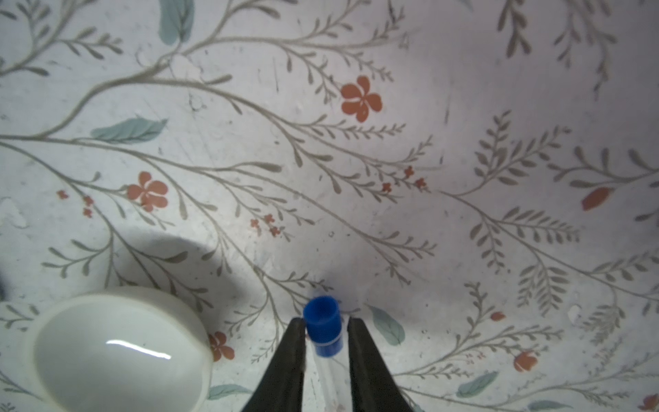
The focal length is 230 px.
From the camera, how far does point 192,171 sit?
8.8 cm

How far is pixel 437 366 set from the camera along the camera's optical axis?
0.12m

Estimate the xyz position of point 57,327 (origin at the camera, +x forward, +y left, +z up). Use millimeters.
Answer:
(82, 97, -43)

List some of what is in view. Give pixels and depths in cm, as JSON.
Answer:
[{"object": "white bowl", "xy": [117, 353], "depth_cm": 10.3}, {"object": "blue-capped tube", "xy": [322, 313], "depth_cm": 9.5}]

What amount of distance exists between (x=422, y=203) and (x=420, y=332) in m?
0.06

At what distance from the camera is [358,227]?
9.5 cm

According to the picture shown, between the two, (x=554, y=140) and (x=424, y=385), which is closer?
(x=554, y=140)

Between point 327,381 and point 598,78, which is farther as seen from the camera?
point 327,381

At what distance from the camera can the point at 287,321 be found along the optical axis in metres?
0.11

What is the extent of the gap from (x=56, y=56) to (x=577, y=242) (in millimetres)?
208

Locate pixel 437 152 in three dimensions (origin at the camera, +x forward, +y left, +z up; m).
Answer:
(0.087, -0.042, 0.017)

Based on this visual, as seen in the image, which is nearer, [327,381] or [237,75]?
[237,75]

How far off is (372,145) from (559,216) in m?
0.08

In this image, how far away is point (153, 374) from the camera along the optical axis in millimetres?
108

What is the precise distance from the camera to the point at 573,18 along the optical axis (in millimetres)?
76

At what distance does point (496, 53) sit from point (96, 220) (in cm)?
16.2

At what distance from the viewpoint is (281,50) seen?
7.8 centimetres

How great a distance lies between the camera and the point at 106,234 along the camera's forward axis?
95 millimetres
